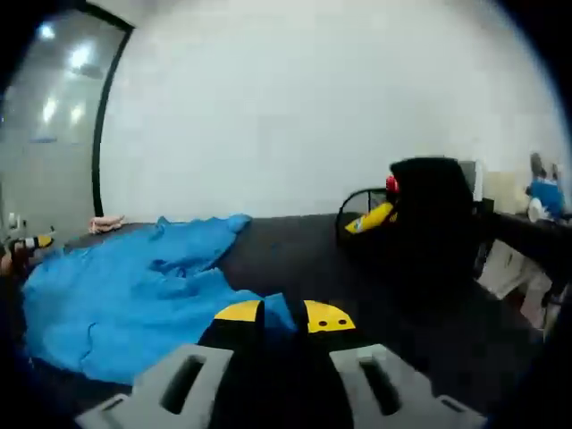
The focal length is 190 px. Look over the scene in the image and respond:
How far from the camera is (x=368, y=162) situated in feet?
1.828

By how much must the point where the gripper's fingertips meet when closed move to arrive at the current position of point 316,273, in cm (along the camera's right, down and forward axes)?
(2.9, 2.1, 10.2)

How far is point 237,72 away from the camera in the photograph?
54.6cm

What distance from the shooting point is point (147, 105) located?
1.985 feet

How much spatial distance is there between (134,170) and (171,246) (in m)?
0.628

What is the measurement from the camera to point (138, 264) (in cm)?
23.9

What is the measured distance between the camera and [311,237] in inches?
14.77

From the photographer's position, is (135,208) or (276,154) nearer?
(276,154)

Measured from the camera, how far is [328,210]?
0.604m

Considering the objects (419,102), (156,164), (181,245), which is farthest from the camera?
(156,164)

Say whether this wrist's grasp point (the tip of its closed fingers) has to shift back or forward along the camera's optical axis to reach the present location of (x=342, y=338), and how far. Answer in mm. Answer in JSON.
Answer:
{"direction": "back", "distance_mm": 63}

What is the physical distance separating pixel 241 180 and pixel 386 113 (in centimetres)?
55.7

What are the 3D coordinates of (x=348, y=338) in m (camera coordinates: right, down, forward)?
(0.027, 0.052, 0.064)

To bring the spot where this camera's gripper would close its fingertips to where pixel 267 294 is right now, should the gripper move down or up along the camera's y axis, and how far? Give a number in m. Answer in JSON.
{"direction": "down", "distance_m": 0.032}

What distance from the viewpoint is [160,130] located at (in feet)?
2.039

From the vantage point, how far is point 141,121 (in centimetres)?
62.3

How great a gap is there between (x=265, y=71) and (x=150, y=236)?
2.166 ft

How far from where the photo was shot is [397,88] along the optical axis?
0.485 metres

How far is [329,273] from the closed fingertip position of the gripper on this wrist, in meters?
0.109

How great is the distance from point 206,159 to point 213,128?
0.118 meters

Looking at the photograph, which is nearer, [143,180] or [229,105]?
[229,105]

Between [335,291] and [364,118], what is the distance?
0.569 metres

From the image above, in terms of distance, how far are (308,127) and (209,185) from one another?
0.398m

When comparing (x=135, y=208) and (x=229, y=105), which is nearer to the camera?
(x=229, y=105)

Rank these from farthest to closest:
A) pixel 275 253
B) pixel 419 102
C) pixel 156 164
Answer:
pixel 156 164
pixel 419 102
pixel 275 253

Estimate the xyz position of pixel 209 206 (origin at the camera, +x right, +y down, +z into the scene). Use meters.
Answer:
(-0.276, -0.026, 0.657)

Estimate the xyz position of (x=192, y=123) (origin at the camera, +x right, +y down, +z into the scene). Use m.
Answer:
(-0.352, -0.345, 0.602)
